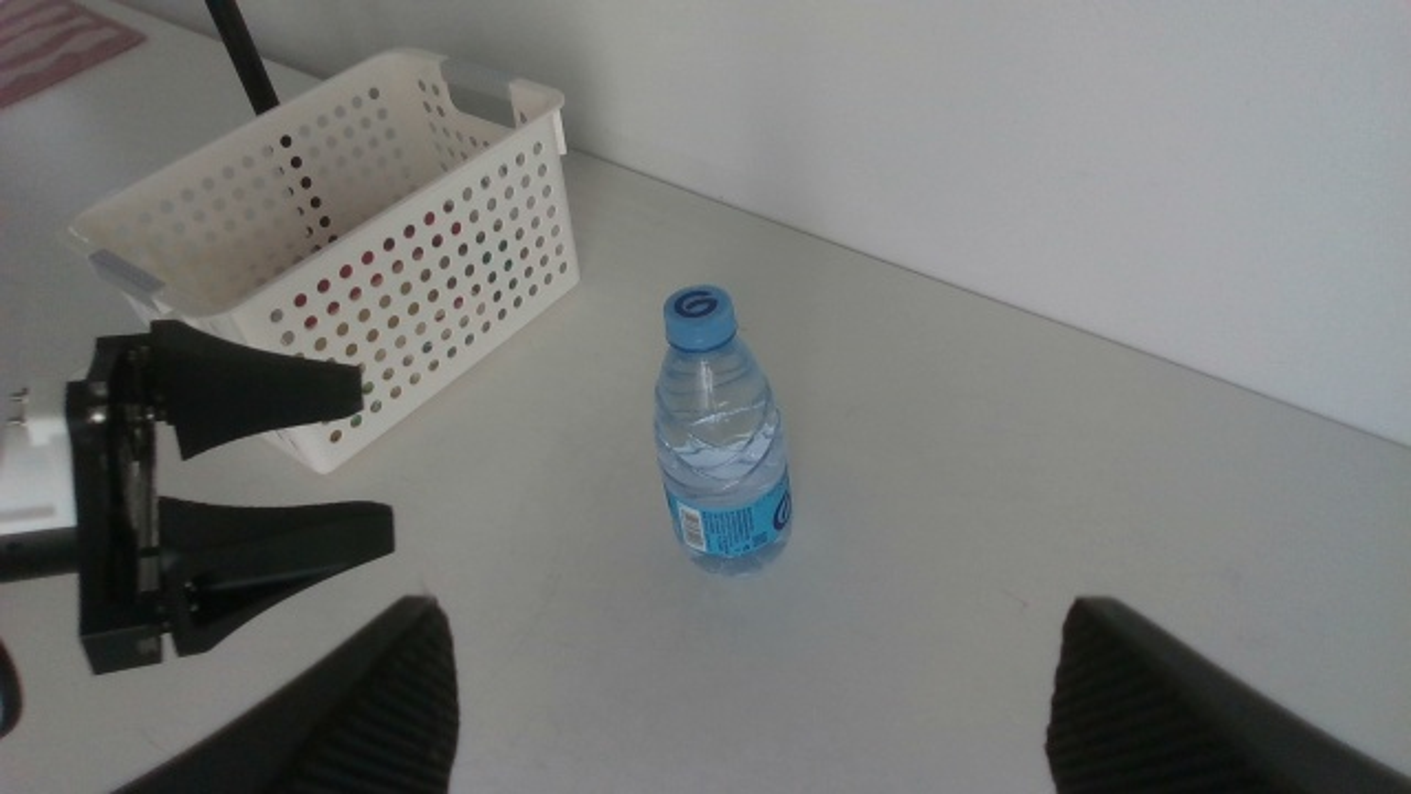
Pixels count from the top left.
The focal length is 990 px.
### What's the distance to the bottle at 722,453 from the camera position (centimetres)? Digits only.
45.9

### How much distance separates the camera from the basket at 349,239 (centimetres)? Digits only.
55.0

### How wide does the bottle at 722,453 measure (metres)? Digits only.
0.058

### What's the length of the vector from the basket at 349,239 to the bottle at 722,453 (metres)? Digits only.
0.249

